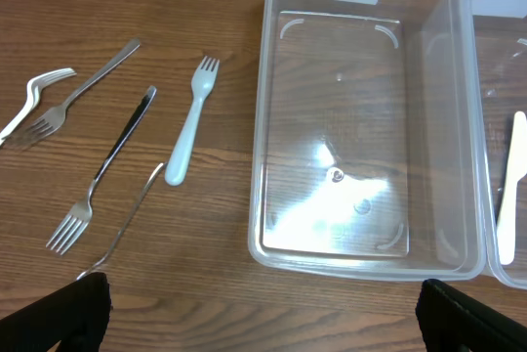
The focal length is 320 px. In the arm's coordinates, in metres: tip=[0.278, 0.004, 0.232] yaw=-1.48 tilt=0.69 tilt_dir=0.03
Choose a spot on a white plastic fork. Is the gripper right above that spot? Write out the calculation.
White plastic fork: pixel (202, 82)
Where the gripper would land: (254, 262)
Offset right in the picture ~ -0.063 m
Offset up in the picture ~ 0.202 m
Picture right, in the arm's axes = (cos(yaw), sin(yaw)) = (cos(-1.48), sin(-1.48)) = (0.091, -0.996)
Picture up, in the arm's axes = (-sin(yaw), cos(yaw)) = (0.996, 0.091)
Move = offset right * picture right + offset up * picture up = -0.063 * (0.091, -0.996) + 0.202 * (0.996, 0.091) = (0.195, 0.081) m
New position = tip + move = (0.278, 0.004) + (0.195, 0.081) = (0.473, 0.085) m
Length of the move = sqrt(0.195**2 + 0.081**2) = 0.211 m
Lined up (within 0.02 m)? 0.211 >= 0.02, so no
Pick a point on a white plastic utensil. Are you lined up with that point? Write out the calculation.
White plastic utensil: pixel (521, 145)
Where the gripper would land: (254, 262)
Offset right in the picture ~ 0.308 m
Offset up in the picture ~ 0.132 m
Picture right, in the arm's axes = (cos(yaw), sin(yaw)) = (cos(-1.48), sin(-1.48)) = (0.091, -0.996)
Picture up, in the arm's axes = (-sin(yaw), cos(yaw)) = (0.996, 0.091)
Move = offset right * picture right + offset up * picture up = 0.308 * (0.091, -0.996) + 0.132 * (0.996, 0.091) = (0.160, -0.295) m
New position = tip + move = (0.278, 0.004) + (0.160, -0.295) = (0.438, -0.291) m
Length of the move = sqrt(0.160**2 + (-0.295)**2) = 0.336 m
Lined up (within 0.02 m)? 0.336 >= 0.02, so no
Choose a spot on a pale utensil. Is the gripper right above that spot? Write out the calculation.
Pale utensil: pixel (44, 79)
Where the gripper would land: (254, 262)
Offset right in the picture ~ -0.243 m
Offset up in the picture ~ 0.201 m
Picture right, in the arm's axes = (cos(yaw), sin(yaw)) = (cos(-1.48), sin(-1.48)) = (0.091, -0.996)
Picture up, in the arm's axes = (-sin(yaw), cos(yaw)) = (0.996, 0.091)
Move = offset right * picture right + offset up * picture up = -0.243 * (0.091, -0.996) + 0.201 * (0.996, 0.091) = (0.178, 0.260) m
New position = tip + move = (0.278, 0.004) + (0.178, 0.260) = (0.456, 0.264) m
Length of the move = sqrt(0.178**2 + 0.260**2) = 0.315 m
Lined up (within 0.02 m)? 0.315 >= 0.02, so no
